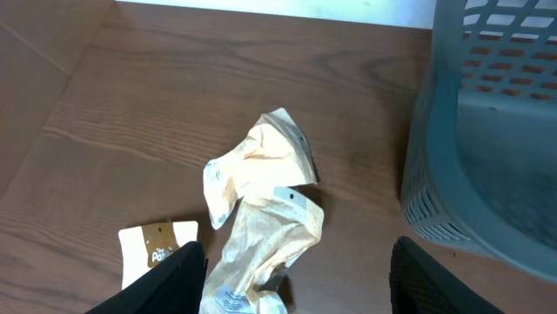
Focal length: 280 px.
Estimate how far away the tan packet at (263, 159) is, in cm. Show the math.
Real size: about 17.7 cm
Opposite edges: (203, 188), (306, 140)
Apparent size = sqrt((306 - 203)^2 + (188 - 140)^2) = 114 px
Distance = focal length * real size / apparent size = 280 * 17.7 / 114 = 43.5 cm
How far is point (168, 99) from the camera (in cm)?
54.5
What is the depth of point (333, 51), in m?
0.531
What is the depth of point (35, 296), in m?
0.447
